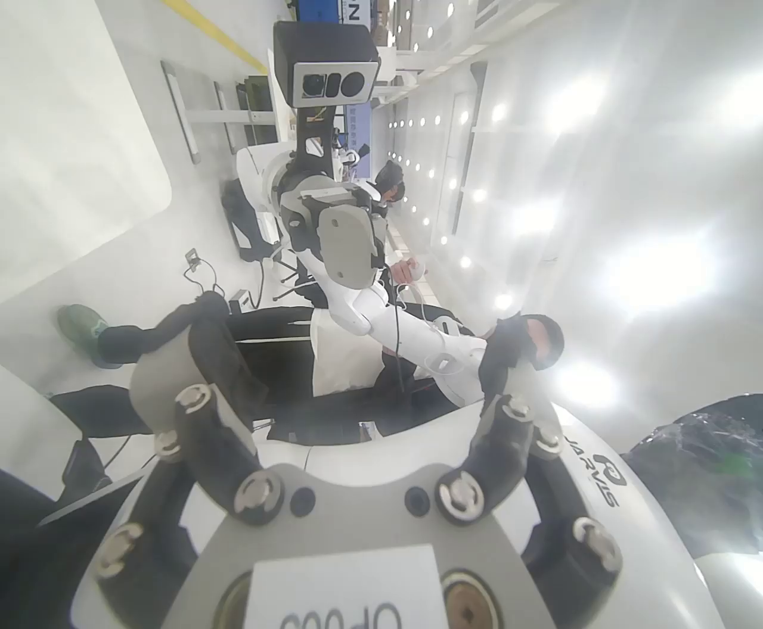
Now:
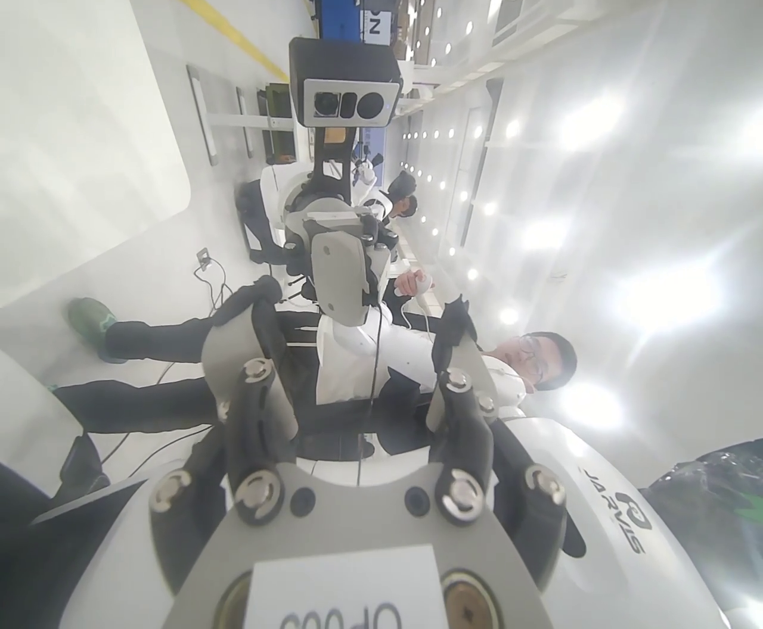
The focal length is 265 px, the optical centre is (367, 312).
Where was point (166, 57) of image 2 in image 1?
[139, 53]
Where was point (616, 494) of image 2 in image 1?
[594, 456]
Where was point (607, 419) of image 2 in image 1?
[601, 397]
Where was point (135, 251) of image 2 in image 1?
[121, 254]
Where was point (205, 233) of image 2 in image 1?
[192, 233]
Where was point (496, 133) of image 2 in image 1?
[482, 118]
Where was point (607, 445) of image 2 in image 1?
[601, 423]
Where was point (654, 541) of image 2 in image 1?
[629, 496]
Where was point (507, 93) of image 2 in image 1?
[491, 76]
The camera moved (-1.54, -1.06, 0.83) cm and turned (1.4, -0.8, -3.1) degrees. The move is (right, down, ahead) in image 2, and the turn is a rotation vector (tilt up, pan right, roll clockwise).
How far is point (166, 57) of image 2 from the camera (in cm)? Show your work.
Match in image 1: (139, 53)
Lens distortion: small
Corrected for the turn = (139, 53) rotated by (-1.4, 0.8, 3.1) degrees = (164, 57)
Disparity in x = 164 − 166 = -2 px, too small to triangulate
Depth ≈ 139.0 cm
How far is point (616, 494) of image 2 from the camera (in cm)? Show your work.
Match in image 1: (594, 456)
Lens distortion: small
Corrected for the turn = (594, 456) rotated by (-1.4, 0.8, 3.1) degrees = (595, 479)
Disparity in x = 595 − 616 = -21 px
Pixels from centre = 595 − 367 = 228 px
Depth = (focal length × move right − pixels from centre × move ahead) ÷ disparity = (265 × (-1.54) − 228 × 0.83) ÷ (-21) = (-408.1 − 189.24) ÷ (-21) = -597.34 ÷ (-21) = 28.4 cm
